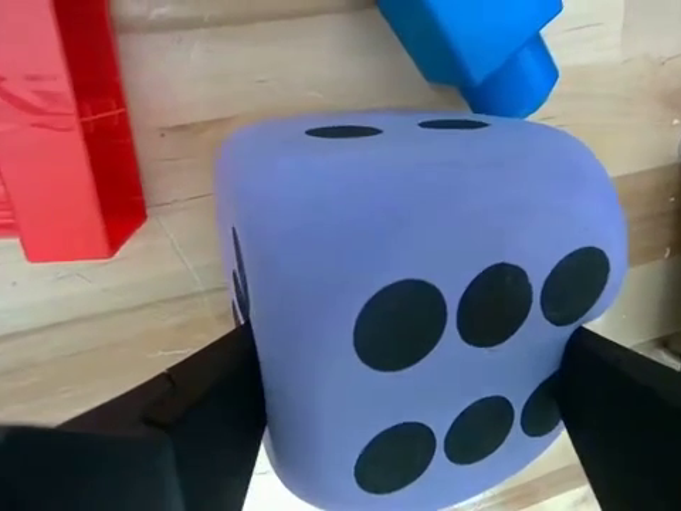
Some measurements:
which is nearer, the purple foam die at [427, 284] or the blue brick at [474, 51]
the purple foam die
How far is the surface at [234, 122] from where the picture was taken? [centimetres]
~13.4 cm
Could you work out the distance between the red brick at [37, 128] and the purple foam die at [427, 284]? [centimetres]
~8.1 cm
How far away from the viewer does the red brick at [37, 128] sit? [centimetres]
~9.3 cm
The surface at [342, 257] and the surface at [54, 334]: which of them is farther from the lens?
the surface at [54, 334]
